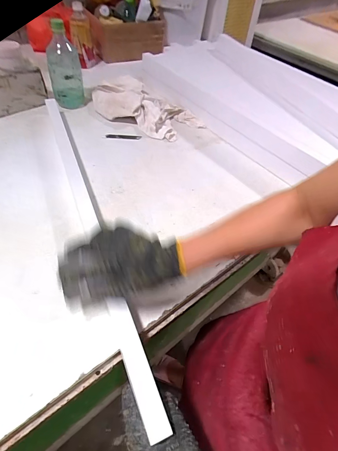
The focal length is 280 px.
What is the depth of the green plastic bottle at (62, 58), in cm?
81.5
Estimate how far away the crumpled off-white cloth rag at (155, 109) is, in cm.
84.0
